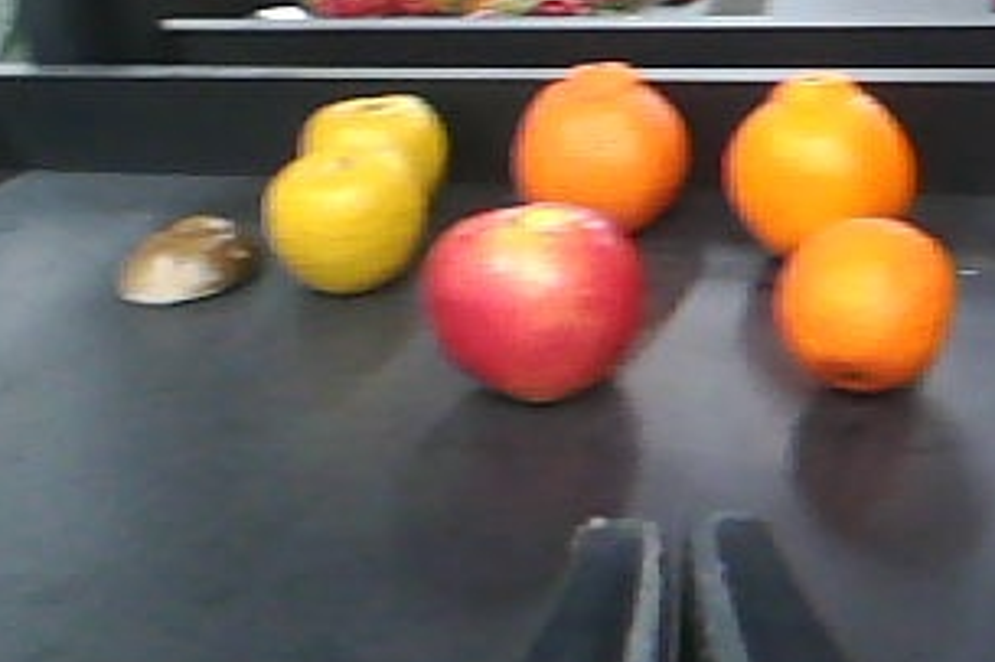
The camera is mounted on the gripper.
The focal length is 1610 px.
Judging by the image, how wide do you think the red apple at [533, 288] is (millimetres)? 98 mm
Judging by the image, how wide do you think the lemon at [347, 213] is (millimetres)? 84 mm
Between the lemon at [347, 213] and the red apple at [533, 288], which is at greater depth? the lemon
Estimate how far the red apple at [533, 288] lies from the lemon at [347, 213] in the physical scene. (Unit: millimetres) 184 mm
